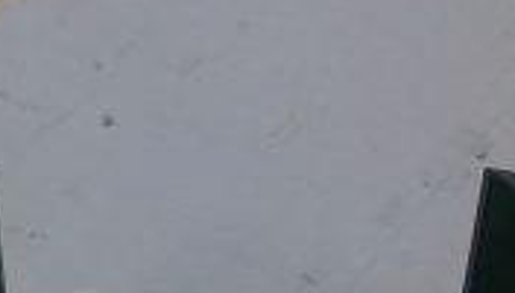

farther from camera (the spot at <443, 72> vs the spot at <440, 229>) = The spot at <443, 72>.
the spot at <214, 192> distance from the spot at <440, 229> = 8.3 cm.
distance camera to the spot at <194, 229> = 22.5 cm.
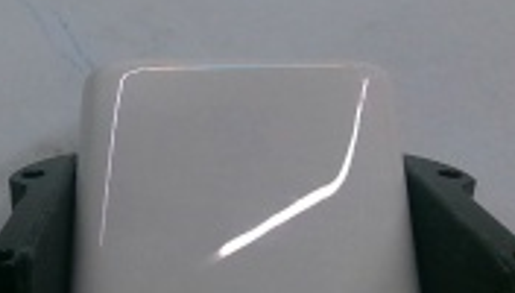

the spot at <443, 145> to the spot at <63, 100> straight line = 7.3 cm.
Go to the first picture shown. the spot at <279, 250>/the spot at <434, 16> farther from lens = The spot at <434, 16>.
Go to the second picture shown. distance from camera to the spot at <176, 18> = 13.3 cm.
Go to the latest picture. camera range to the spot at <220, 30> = 13.2 cm.
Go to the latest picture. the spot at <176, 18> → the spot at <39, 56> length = 2.9 cm.
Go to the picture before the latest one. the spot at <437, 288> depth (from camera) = 22.2 cm.
